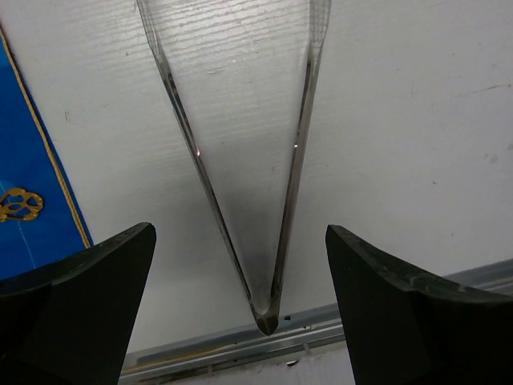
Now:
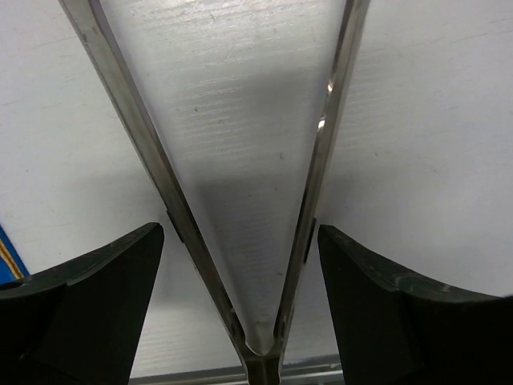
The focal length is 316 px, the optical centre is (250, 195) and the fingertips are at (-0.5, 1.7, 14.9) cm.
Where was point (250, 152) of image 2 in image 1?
[254, 167]
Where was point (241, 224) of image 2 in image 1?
[248, 213]
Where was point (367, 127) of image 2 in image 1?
[320, 150]
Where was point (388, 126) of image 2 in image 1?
[333, 148]
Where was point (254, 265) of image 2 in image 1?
[256, 242]
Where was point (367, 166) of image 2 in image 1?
[323, 174]
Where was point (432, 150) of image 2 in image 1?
[359, 163]
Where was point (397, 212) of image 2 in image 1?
[344, 203]
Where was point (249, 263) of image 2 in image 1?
[253, 241]
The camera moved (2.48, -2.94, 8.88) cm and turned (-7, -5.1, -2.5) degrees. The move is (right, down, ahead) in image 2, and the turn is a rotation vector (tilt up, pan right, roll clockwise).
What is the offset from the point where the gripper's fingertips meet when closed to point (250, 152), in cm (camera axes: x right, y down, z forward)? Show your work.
Match in image 1: (254, 167)
Lens distortion: small
Corrected for the turn = (254, 167) rotated by (7, 5.1, 2.5) degrees = (285, 128)
Parallax in x = 285 - 250 = 35 px
Pixels from centre = 285 - 250 = 35 px
Depth = (focal length * move right - pixels from centre * move ahead) / parallax = (316 * 2.48 - 35 * 8.88) / 35 = (783.68 - 310.8) / 35 = 472.88 / 35 = 13.5 cm
Right of the camera = (x - centre x) * depth / focal length = (250 - 250) * 13.5 / 316 = 0.0 cm
Down from the camera = (y - centre y) * depth / focal length = (152 - 195) * 13.5 / 316 = -1.8 cm
From the fingertips = (right, down, depth) - fingertips = (0.0, -1.8, 13.5) - (-0.5, 1.7, 14.9) = (0.5, -3.5, -1.4) cm
Between the fingers? no
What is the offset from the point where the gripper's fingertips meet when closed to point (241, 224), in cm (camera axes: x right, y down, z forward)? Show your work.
Match in image 1: (248, 213)
Lens distortion: small
Corrected for the turn = (248, 213) rotated by (7, 5.1, 2.5) degrees = (276, 175)
Parallax in y = 175 - 224 = -49 px
Pixels from centre = 175 - 195 = -20 px
Depth = (focal length * move down - pixels from centre * move ahead) / parallax = (316 * (-2.94) - (-20) * 8.88) / (-49) = (-929.04 - (-177.6)) / (-49) = -751.44 / (-49) = 15.3 cm
Right of the camera = (x - centre x) * depth / focal length = (241 - 250) * 15.3 / 316 = -0.4 cm
Down from the camera = (y - centre y) * depth / focal length = (224 - 195) * 15.3 / 316 = 1.4 cm
From the fingertips = (right, down, depth) - fingertips = (-0.4, 1.4, 15.3) - (-0.5, 1.7, 14.9) = (0.1, -0.3, 0.4) cm
Between the fingers? yes
